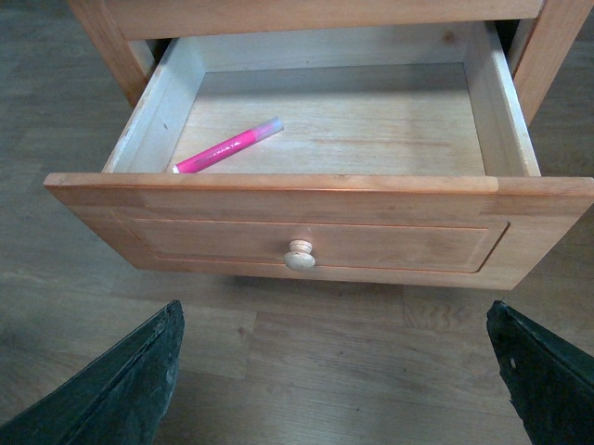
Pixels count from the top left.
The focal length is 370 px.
<question>How far is the pink marker located at x=227, y=147 from my fingertips? Roughly is fine.</question>
<answer>Approx. 13 inches</answer>
<question>How far ahead along the tool axis is the drawer located at x=418, y=243 from the TCP? Roughly is fine.</question>
<answer>Approx. 6 inches</answer>
<question>you're the gripper. is the knob located at x=299, y=255 less than 4 inches from your fingertips?</question>
<answer>No</answer>
